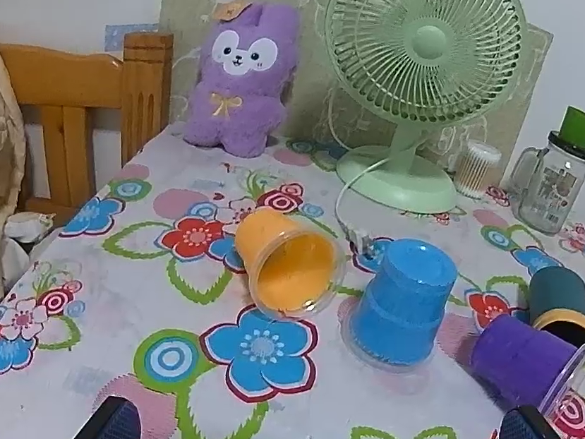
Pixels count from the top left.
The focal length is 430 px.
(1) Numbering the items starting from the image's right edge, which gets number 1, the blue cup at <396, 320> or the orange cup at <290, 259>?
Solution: The blue cup
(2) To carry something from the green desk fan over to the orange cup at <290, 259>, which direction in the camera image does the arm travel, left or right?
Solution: Left
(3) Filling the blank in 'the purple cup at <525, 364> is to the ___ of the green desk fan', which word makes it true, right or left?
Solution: Right
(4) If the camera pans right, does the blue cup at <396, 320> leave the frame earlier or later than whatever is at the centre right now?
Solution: Later
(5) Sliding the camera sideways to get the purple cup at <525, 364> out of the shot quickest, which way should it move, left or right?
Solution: Left
